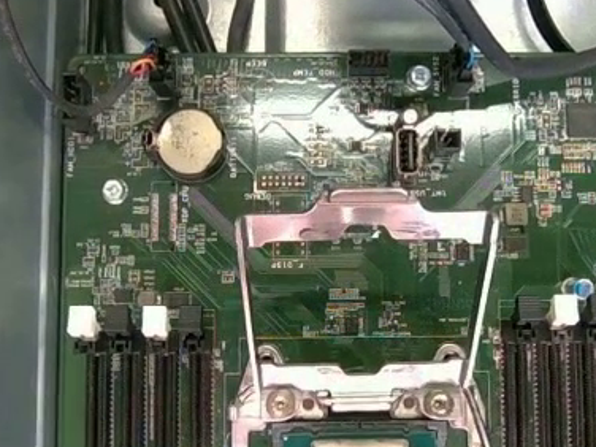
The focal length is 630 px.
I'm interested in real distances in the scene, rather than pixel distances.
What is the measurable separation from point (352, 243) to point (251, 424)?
0.062 metres

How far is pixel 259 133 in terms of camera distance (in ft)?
0.654

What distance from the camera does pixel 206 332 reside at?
0.189m

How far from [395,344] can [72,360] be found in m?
0.097

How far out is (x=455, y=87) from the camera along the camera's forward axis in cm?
19.3

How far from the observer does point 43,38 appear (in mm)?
194

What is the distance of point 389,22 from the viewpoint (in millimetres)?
218

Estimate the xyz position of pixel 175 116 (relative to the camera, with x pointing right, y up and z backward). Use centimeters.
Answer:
(-3.7, 3.2, -19.5)

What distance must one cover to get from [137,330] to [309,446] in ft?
0.197

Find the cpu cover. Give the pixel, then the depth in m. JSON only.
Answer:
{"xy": [360, 221], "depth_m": 0.150}

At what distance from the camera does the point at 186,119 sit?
0.638ft

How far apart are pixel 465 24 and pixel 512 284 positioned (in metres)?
0.077

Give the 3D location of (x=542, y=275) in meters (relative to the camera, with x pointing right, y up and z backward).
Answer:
(0.075, -0.016, -0.190)

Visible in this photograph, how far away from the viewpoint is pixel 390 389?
0.588 ft

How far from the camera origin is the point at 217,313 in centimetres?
19.1
